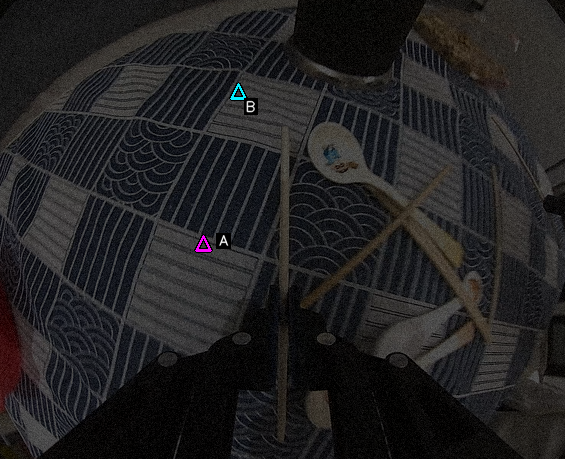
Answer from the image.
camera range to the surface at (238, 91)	0.173 meters
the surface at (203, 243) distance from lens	0.142 meters
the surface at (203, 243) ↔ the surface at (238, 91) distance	0.129 meters
